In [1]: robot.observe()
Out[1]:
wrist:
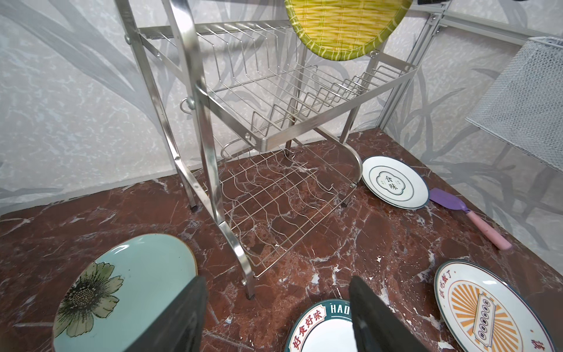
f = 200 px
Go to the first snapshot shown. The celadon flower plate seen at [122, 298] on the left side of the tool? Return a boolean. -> true
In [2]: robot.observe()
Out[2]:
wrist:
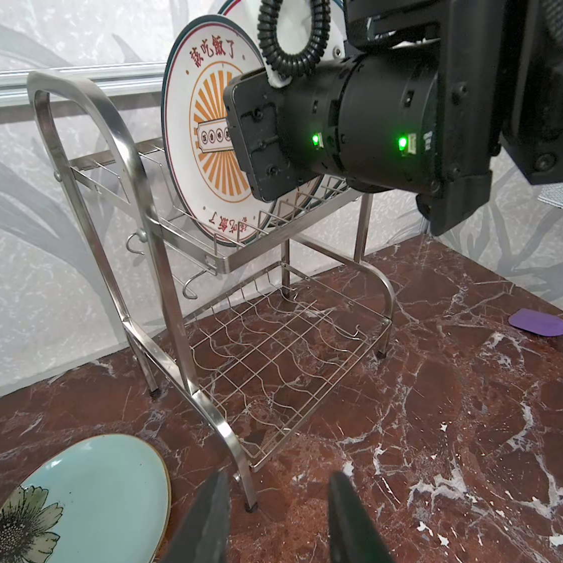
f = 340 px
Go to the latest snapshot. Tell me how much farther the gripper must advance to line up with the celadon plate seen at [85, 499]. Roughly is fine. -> Approx. 21 cm.
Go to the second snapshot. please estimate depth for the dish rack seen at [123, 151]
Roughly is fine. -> 21 cm.
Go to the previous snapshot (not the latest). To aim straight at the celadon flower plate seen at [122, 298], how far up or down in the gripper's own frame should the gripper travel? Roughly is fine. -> Approximately 24 cm down.
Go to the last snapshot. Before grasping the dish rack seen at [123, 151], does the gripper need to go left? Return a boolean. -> true
